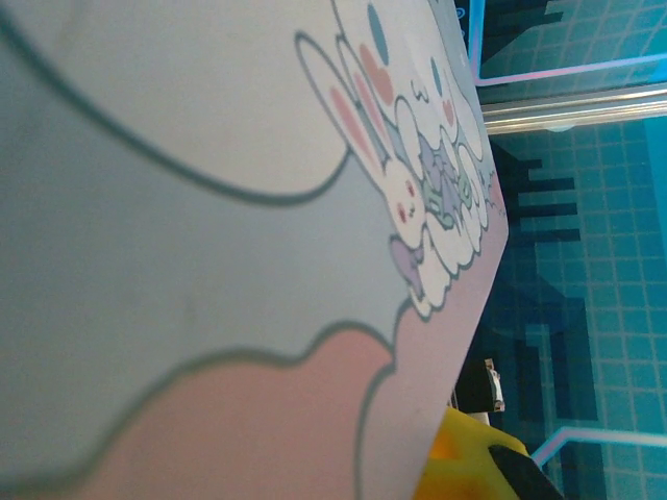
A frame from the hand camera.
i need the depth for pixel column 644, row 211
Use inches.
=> 24.3 inches
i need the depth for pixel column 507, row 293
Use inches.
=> 25.5 inches
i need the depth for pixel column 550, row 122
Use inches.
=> 26.7 inches
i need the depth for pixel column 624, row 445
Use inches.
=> 21.8 inches
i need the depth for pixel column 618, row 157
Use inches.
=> 25.5 inches
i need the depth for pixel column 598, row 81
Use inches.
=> 24.7 inches
